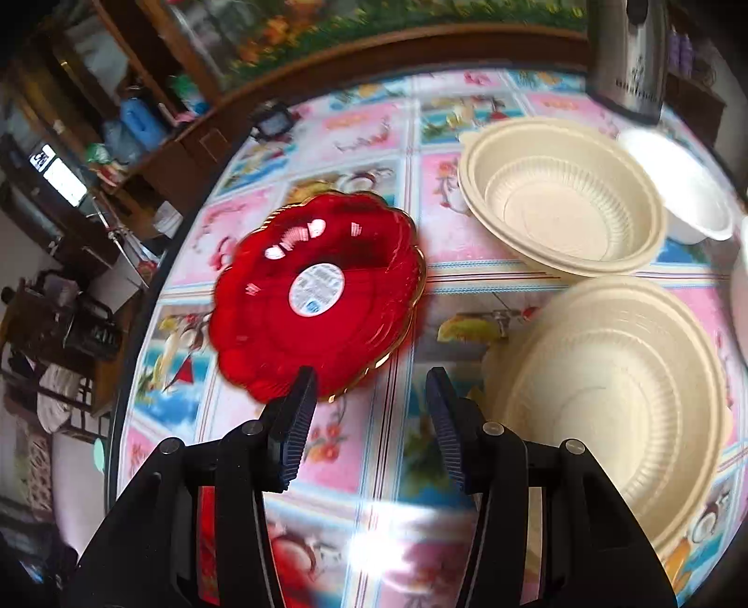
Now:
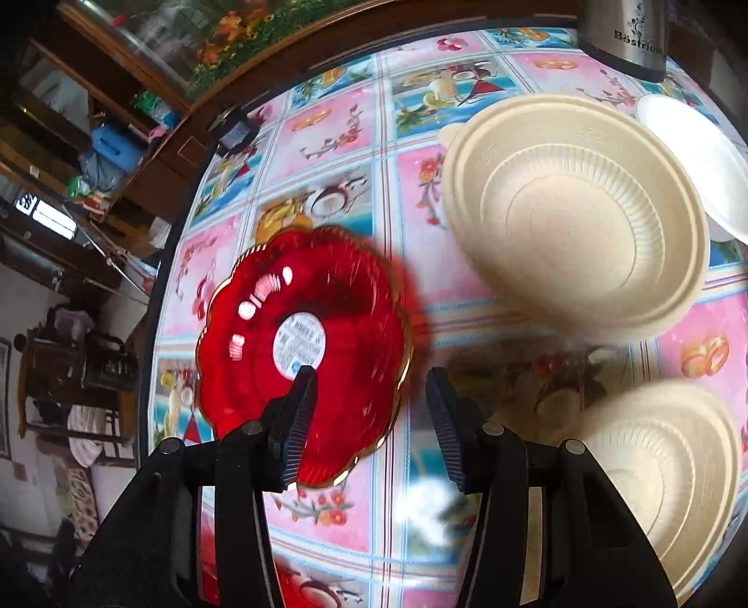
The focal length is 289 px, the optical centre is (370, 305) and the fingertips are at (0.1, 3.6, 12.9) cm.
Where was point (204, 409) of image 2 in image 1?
[211, 339]
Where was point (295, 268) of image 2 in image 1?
[328, 221]
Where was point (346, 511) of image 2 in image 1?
[340, 445]
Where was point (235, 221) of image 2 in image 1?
[265, 193]
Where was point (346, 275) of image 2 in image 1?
[373, 231]
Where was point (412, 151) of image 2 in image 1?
[433, 154]
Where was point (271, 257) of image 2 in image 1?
[305, 212]
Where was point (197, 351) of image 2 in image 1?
[214, 289]
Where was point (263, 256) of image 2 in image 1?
[298, 210]
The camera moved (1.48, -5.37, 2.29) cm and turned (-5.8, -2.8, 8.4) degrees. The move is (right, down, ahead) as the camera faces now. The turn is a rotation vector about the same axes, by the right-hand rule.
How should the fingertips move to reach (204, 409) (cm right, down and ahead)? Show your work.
In image 1: (211, 339)
Lens distortion: too large to triangulate
Estimated depth ≈ 16.7 cm
Right of the camera ≈ -11.5 cm
Down from the camera ≈ 7.2 cm
Offset = (right, down, depth) - fingertips = (-11.5, 7.2, 16.7) - (0.1, 3.6, 12.9) = (-11.6, 3.6, 3.8) cm
Is that point where the fingertips would close? no
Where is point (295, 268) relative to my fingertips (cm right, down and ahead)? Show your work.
In image 1: (328, 221)
Lens distortion: small
Without the rotation = (328, 221) rotated by (5.8, 2.8, -8.4) degrees = (327, 195)
Disparity in y = 195 - 268 = -73 px
Pixels from centre = 195 - 305 = -110 px
Depth = (focal length * move down - pixels from centre * move ahead) / disparity = (289 * (-5.37) - (-110) * 2.29) / (-73) = (-1551.93 - (-251.9)) / (-73) = -1300.03 / (-73) = 17.8 cm
Right of the camera ≈ -4.8 cm
Down from the camera ≈ -2.4 cm
Offset = (right, down, depth) - fingertips = (-4.8, -2.4, 17.8) - (0.1, 3.6, 12.9) = (-4.9, -6.0, 4.9) cm
Is that point where the fingertips would close? no
